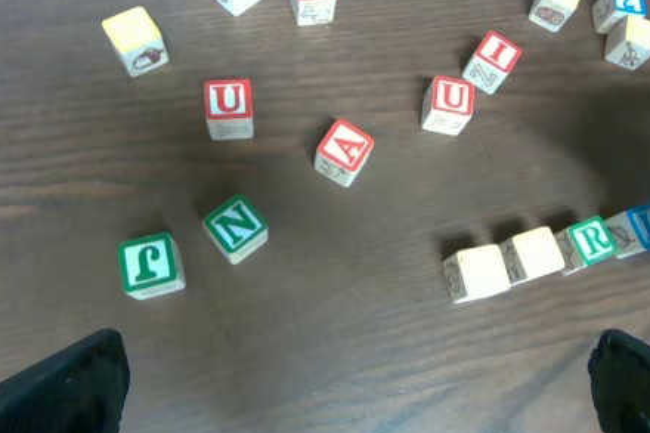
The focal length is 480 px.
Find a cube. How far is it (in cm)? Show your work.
Pixel: (149, 259)
Edge pixels: (122, 273), (179, 259)
Size in pixels = sqrt((179 - 122)^2 + (273 - 259)^2) = 59 px
Physical size ≈ 3.2 cm
Depth = focal length * physical size / size in pixels = 480 * 3.2 / 59 = 26.0 cm
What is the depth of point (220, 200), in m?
0.322
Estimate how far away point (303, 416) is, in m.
0.284
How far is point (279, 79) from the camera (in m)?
0.363
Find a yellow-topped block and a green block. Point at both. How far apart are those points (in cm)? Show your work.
Yellow-topped block: at (130, 27), depth ≈ 32.4 cm
Green block: at (235, 223), depth ≈ 28.9 cm
Difference across the image ≈ 15.3 cm
Depth difference = 32.4 - 28.9 = 3.5 cm
Distance = sqrt(difference across the image^2 + depth difference^2) = sqrt(15.3^2 + 3.5^2) = 15.7 cm
